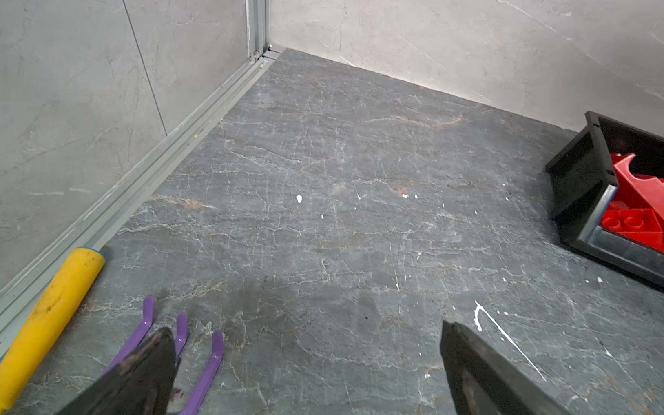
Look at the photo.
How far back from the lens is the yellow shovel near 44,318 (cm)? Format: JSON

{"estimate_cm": 18.0}

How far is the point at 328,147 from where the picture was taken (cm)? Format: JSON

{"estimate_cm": 37.1}

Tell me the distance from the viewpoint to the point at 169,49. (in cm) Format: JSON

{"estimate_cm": 34.6}

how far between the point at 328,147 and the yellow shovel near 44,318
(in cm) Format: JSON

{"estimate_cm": 31.0}

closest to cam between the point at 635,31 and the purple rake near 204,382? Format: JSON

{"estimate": "purple rake near 204,382"}

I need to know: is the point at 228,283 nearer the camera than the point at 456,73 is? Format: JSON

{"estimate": true}

